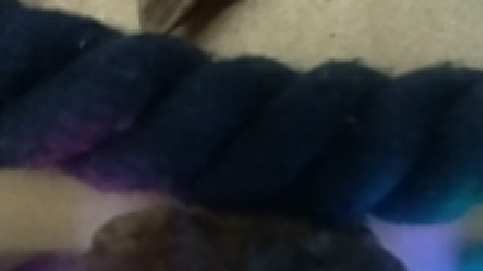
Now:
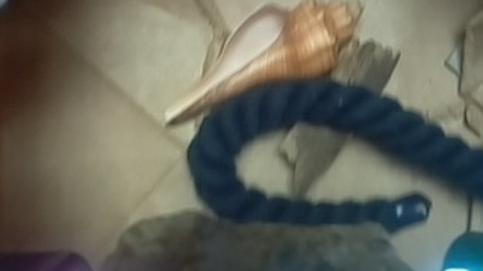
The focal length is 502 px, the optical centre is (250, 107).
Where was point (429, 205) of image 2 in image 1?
out of view
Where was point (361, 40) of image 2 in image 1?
out of view
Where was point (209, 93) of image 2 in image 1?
out of view
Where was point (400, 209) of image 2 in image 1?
out of view
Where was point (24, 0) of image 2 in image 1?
out of view
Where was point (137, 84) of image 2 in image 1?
out of view
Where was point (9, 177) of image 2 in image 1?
out of view
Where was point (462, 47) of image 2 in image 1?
out of view
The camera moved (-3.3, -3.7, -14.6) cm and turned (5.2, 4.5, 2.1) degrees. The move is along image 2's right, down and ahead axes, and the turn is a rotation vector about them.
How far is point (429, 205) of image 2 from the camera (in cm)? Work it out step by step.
In image 1: out of view, so can't triangulate
Estimated depth ≈ 20.1 cm
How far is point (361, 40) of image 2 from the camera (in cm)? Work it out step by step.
In image 1: out of view, so can't triangulate
Estimated depth ≈ 20.6 cm
